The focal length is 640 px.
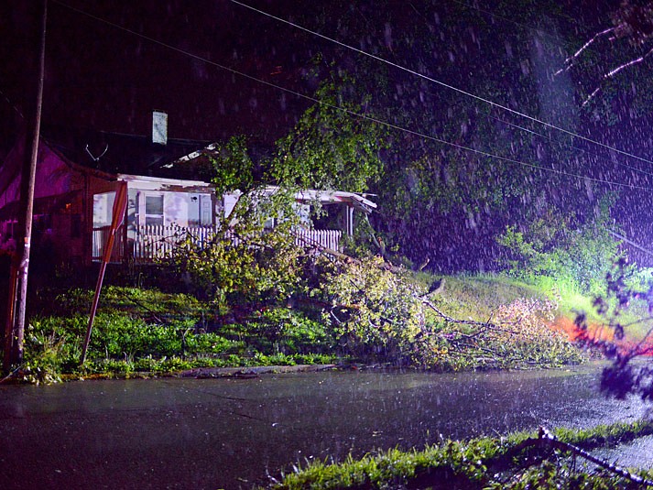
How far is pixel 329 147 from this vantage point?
1981cm

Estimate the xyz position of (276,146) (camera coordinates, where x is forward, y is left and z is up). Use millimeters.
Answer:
(19539, 1525, 2998)

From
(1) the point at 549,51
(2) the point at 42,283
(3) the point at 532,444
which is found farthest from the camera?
(1) the point at 549,51

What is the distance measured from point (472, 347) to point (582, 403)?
4430 mm

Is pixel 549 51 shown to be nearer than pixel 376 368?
No

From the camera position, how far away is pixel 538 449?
633 centimetres

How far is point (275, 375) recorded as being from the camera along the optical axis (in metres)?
11.9

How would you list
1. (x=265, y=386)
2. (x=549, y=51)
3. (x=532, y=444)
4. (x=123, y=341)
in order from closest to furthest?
(x=532, y=444) → (x=265, y=386) → (x=123, y=341) → (x=549, y=51)

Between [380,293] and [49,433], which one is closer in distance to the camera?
[49,433]

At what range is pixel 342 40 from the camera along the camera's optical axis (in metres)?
19.7

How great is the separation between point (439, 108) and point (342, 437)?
1679 centimetres

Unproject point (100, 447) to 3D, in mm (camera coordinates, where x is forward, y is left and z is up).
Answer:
(6715, 2353, -2105)

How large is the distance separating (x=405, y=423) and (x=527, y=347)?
7.08 metres

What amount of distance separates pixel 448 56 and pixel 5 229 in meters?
18.8

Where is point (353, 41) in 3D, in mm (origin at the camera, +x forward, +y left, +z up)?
(19637, -811, 6197)

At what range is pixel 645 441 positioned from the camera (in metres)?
7.70

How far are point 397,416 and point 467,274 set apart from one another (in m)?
16.2

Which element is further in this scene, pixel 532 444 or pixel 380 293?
pixel 380 293

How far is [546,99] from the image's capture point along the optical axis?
22165 mm

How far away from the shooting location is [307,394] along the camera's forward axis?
401 inches

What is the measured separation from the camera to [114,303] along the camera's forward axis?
15557mm

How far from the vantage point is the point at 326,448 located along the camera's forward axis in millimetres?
6832

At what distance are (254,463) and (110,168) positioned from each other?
16.0m
